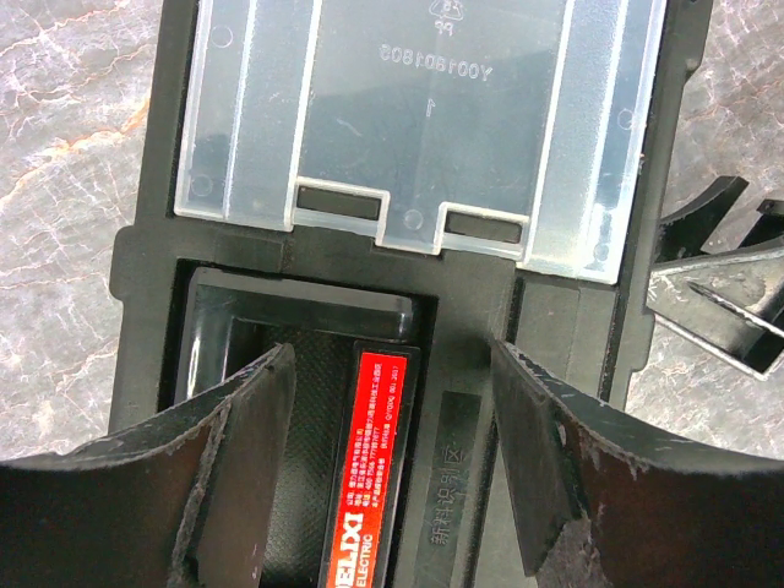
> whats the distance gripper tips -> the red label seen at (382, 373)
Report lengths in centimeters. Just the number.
0.6
